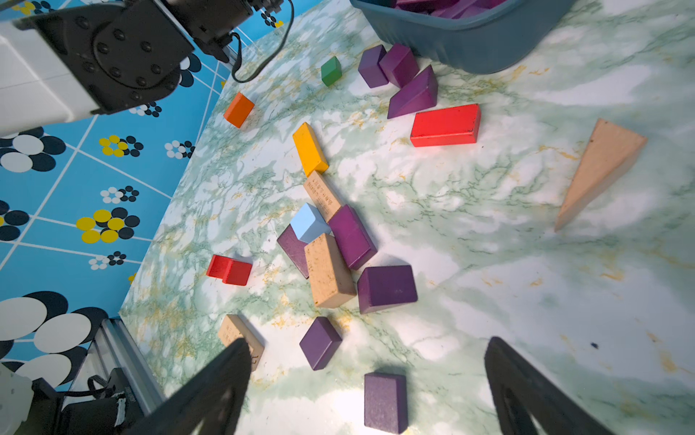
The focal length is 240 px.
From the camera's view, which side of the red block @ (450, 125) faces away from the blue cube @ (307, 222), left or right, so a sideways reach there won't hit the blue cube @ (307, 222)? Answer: right
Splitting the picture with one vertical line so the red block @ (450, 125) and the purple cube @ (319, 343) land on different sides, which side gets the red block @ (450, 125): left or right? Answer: right
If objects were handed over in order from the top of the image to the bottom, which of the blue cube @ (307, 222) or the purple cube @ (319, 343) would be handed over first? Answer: the blue cube
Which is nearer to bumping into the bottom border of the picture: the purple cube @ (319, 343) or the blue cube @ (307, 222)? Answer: the purple cube
